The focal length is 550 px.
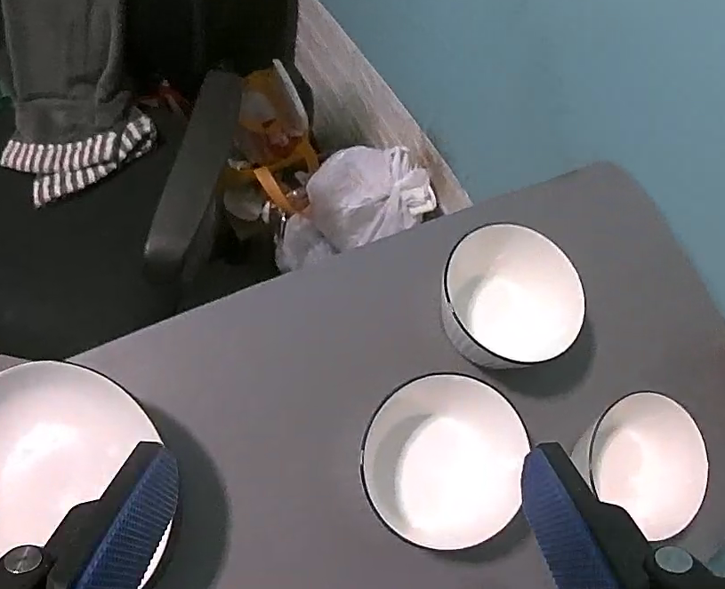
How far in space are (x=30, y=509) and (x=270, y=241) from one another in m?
0.801

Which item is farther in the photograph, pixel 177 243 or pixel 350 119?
pixel 350 119

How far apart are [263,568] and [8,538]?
0.177 m

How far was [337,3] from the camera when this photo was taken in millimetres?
917

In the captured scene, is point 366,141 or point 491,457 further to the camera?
point 366,141

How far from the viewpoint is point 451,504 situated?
35.2 cm

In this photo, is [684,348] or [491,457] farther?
[684,348]

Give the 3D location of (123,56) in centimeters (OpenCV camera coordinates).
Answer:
(-32.6, -32.8, 64.8)

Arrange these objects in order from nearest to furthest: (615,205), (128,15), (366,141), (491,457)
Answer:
(491,457) < (615,205) < (128,15) < (366,141)

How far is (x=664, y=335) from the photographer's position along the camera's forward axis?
0.439 metres

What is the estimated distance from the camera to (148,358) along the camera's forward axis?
0.371 meters

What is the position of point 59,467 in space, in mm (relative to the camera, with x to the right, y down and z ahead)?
(-204, 117, 314)

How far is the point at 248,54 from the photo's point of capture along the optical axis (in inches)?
44.02

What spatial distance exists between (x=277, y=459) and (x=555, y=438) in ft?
0.679

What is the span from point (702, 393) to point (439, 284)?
26.5 centimetres

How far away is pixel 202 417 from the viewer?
36.0 cm

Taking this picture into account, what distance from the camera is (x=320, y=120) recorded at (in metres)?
1.211

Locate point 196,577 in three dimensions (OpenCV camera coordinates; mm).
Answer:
(-108, 186, 313)

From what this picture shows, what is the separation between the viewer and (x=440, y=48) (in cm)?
72.0

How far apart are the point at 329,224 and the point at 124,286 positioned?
359 millimetres

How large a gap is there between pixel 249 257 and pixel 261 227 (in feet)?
0.414

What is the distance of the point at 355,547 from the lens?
33.7 centimetres

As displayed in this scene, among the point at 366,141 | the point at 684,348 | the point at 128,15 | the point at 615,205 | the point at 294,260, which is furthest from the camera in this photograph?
the point at 366,141
